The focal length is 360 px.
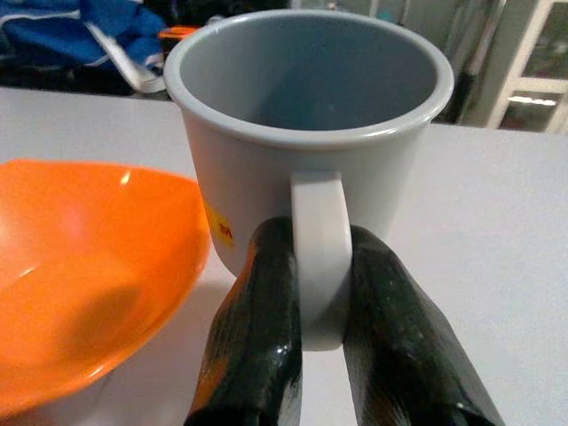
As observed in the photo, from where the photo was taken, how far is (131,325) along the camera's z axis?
0.693ft

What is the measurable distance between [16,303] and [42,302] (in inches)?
0.57

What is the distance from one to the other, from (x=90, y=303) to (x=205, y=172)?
17.1 cm

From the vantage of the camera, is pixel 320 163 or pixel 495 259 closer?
pixel 320 163

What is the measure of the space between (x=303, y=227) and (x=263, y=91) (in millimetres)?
89

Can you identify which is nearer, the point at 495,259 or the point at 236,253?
the point at 236,253

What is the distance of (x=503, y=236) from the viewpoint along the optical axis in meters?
0.314

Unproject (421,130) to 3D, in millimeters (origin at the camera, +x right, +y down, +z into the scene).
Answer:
(34, -20, 90)

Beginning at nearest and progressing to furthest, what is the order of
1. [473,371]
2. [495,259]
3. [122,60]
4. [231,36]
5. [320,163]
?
[473,371], [320,163], [231,36], [495,259], [122,60]

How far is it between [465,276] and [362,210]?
0.697 feet

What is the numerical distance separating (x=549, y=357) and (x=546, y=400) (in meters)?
0.031

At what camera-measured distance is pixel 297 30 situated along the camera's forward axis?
133mm

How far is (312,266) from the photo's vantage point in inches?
2.83

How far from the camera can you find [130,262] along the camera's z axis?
0.812 ft

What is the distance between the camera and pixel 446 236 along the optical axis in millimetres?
311

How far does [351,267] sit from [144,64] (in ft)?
2.236

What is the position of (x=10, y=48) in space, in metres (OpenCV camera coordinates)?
(-0.434, -0.254, 0.567)

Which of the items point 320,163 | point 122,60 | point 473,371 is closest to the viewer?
point 473,371

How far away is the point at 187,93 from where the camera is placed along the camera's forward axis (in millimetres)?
89

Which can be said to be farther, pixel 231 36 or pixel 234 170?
pixel 231 36

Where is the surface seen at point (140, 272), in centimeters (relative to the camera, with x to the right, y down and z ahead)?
(-9.7, 4.3, 24.2)

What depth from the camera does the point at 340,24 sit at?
0.425 ft

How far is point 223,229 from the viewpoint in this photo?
4.76 inches
